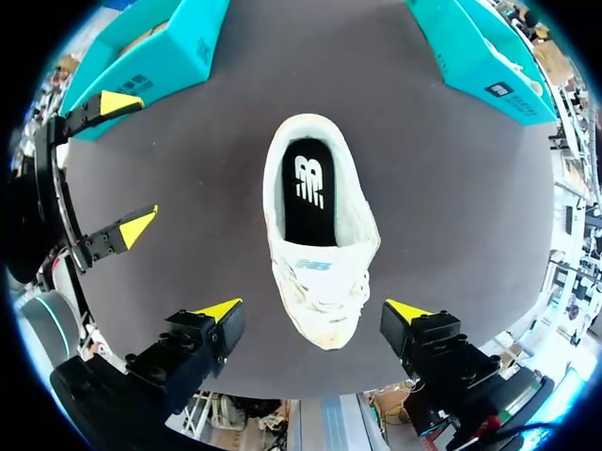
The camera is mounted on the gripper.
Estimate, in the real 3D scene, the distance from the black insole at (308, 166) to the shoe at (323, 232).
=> 7.5 centimetres.
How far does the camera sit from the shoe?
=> 22.3 centimetres.
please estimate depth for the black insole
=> 20.7 centimetres.
